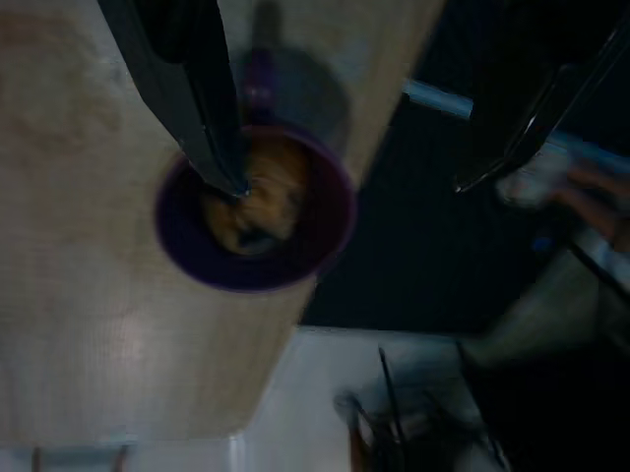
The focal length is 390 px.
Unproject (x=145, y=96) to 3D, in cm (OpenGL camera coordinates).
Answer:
(-3.1, 2.6, -7.2)

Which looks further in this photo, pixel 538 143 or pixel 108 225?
pixel 108 225

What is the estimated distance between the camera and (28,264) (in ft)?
0.81

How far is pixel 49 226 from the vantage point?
0.23 m

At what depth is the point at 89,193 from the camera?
0.741ft

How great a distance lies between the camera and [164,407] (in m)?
0.39

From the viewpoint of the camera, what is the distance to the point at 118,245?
0.25m

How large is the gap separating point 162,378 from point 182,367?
23 millimetres

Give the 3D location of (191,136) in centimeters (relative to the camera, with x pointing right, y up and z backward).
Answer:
(-2.4, 2.1, -7.9)

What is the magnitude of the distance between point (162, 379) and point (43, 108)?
255mm

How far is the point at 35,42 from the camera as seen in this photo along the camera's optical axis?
17.4cm

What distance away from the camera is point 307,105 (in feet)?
0.73

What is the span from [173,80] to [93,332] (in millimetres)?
294

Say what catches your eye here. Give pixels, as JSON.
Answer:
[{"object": "dark mat", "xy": [413, 227]}]

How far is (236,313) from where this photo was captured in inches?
12.73

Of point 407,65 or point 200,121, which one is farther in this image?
point 407,65

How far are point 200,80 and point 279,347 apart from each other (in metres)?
0.33
